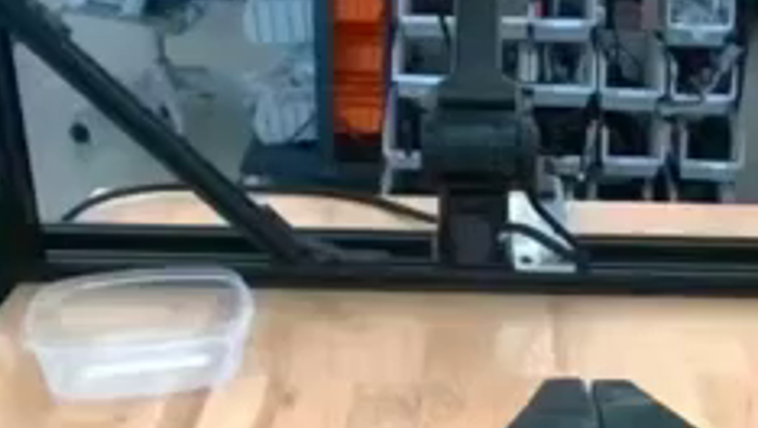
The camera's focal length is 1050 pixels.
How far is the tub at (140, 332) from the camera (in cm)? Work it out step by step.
Actual span: about 14.9 cm
Edges: (28, 344), (248, 326)
Apparent span = sqrt((248 - 28)^2 + (344 - 326)^2) = 221 px
Depth = focal length * actual span / apparent span = 1050 * 14.9 / 221 = 70.8 cm
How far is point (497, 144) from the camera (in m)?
0.774
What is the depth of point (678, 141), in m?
2.369
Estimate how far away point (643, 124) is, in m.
2.352
